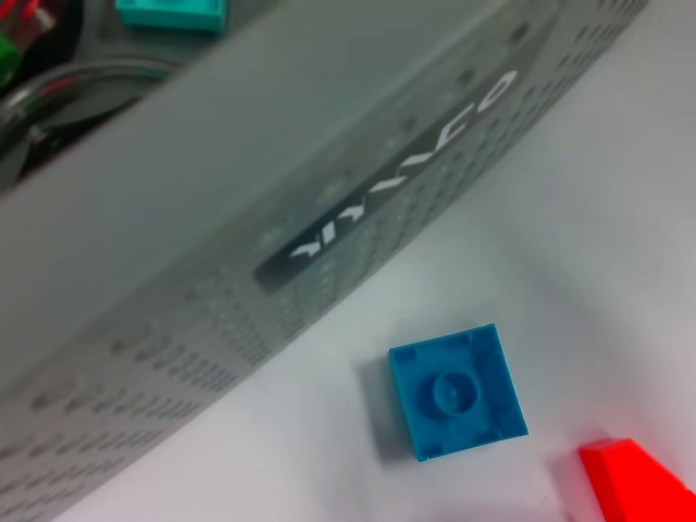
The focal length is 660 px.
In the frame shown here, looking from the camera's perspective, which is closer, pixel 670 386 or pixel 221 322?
pixel 221 322

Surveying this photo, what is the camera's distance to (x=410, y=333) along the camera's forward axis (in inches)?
7.72

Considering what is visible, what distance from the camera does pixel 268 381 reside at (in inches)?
7.55

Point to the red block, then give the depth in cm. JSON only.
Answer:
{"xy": [636, 479], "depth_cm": 17.7}

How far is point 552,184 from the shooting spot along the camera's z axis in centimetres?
20.8

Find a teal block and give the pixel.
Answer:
(175, 12)

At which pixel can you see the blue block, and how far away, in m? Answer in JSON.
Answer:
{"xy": [457, 393], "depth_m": 0.186}

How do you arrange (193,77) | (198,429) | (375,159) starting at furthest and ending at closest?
(198,429) → (375,159) → (193,77)

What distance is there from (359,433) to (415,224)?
64mm

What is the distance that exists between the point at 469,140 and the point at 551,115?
101 millimetres

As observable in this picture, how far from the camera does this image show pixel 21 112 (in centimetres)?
15.8

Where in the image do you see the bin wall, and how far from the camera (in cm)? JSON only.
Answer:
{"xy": [273, 218], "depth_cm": 7.5}

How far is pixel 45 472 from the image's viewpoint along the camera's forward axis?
0.107 metres

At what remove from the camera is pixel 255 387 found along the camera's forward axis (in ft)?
0.628

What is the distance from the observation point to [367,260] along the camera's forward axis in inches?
6.14

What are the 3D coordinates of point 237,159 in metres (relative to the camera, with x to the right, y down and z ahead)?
(-0.007, -0.007, 0.044)

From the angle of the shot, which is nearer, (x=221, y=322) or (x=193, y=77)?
(x=193, y=77)

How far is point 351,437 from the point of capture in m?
0.189

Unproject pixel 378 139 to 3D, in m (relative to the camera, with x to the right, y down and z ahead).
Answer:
(0.004, -0.015, 0.078)

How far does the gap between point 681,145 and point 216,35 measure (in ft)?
0.496

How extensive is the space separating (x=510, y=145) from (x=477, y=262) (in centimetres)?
3.6
